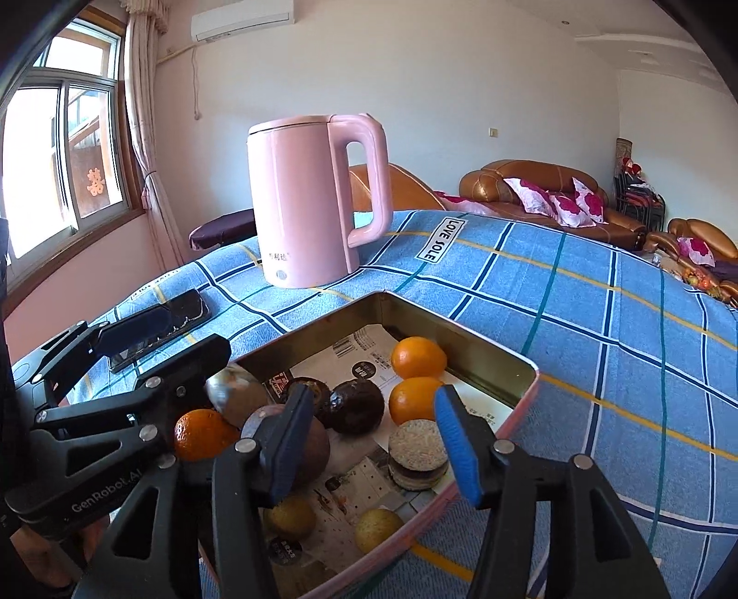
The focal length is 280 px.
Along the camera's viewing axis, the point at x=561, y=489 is 5.8 cm out.
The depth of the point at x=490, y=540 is 4.4 cm.
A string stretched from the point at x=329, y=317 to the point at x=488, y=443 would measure 15.9 cm.
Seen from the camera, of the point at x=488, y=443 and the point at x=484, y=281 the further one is the point at x=484, y=281.
